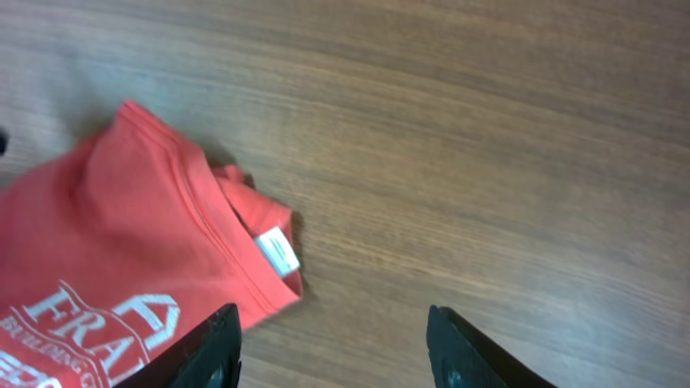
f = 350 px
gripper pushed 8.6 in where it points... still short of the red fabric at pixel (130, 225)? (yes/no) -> no
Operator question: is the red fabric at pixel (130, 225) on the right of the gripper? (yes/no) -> no
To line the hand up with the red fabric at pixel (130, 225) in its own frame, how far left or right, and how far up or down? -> 5.5 in left; 1.7 in down
